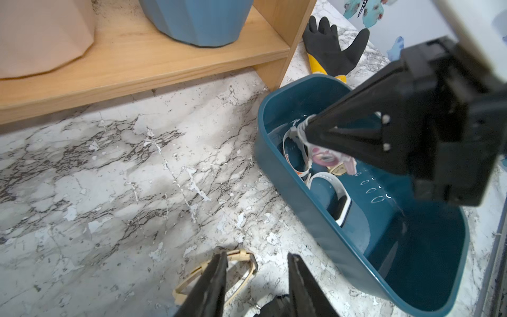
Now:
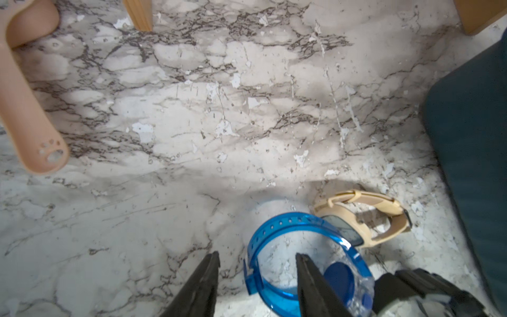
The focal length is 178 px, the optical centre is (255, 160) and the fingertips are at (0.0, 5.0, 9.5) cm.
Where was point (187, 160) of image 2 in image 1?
out of view
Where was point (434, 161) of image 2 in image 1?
[275, 194]
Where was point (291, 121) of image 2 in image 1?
[140, 223]
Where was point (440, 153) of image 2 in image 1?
[277, 186]
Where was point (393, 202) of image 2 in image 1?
[240, 253]
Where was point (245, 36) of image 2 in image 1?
[76, 167]
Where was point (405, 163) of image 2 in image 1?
[252, 207]
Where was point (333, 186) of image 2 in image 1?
[194, 261]
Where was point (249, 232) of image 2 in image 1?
out of view
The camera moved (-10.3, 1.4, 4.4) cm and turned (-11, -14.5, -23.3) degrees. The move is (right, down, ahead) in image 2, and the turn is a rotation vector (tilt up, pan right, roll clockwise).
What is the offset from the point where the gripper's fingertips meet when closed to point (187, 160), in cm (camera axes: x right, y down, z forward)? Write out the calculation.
Match in image 1: out of view, so can't triangulate
Depth by eye ≈ 13.5 cm
Right of the camera = (x - centre x) × depth / focal length = (187 - 255) × 13.5 / 178 = -5.2 cm
Down from the camera = (y - centre y) × depth / focal length = (160 - 160) × 13.5 / 178 = 0.0 cm
From the fingertips = (right, down, depth) - fingertips = (-5.2, 0.0, 13.5) - (0.0, 5.0, 9.5) = (-5.2, -5.0, 4.0) cm
Between the fingers? no
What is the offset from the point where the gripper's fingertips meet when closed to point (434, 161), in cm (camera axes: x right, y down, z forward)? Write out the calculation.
Match in image 1: (275, 194)
Lens distortion: small
Without the rotation = (275, 194) rotated by (11, 14.5, 23.3) degrees = (312, 176)
Shift in x = 312 - 434 = -122 px
Pixels from centre = 312 - 255 = 57 px
Depth = (focal length × move right - pixels from centre × move ahead) / shift = (178 × (-10.3) - 57 × 4.4) / (-122) = (-1833.4 - 250.8) / (-122) = -2084.2 / (-122) = 17.1 cm
Right of the camera = (x - centre x) × depth / focal length = (434 - 255) × 17.1 / 178 = 17.2 cm
Down from the camera = (y - centre y) × depth / focal length = (161 - 160) × 17.1 / 178 = 0.1 cm
From the fingertips = (right, down, depth) - fingertips = (17.2, 0.1, 17.1) - (0.0, 5.0, 9.5) = (17.2, -4.9, 7.6) cm
Between the fingers? no
